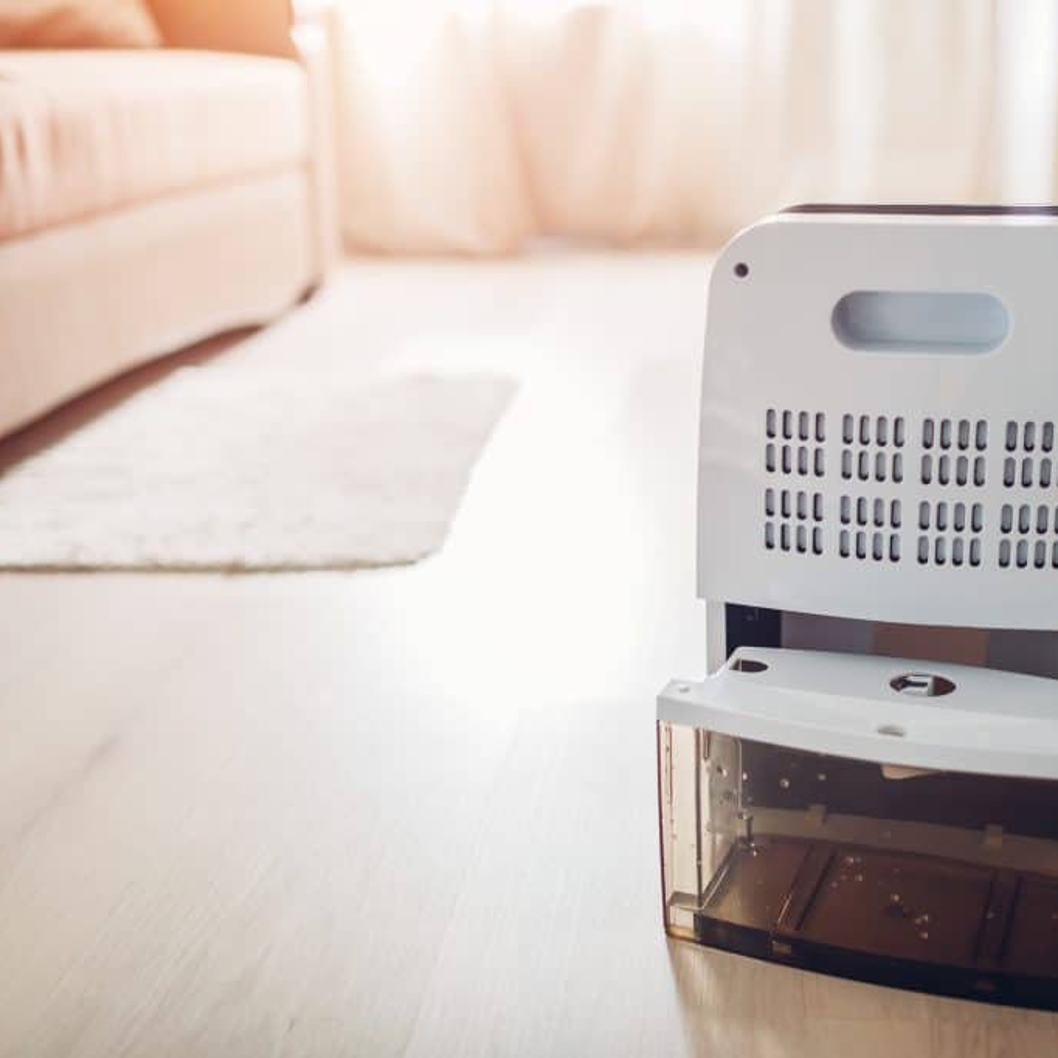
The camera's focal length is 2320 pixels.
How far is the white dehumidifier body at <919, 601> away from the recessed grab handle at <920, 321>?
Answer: 13.8cm
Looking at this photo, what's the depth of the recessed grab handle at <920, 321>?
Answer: 114.2cm
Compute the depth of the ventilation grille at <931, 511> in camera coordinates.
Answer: 113.5cm
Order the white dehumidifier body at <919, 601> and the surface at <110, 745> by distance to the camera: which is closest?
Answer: the white dehumidifier body at <919, 601>
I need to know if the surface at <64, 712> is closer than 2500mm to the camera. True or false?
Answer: true
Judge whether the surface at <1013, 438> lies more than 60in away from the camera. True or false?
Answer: false
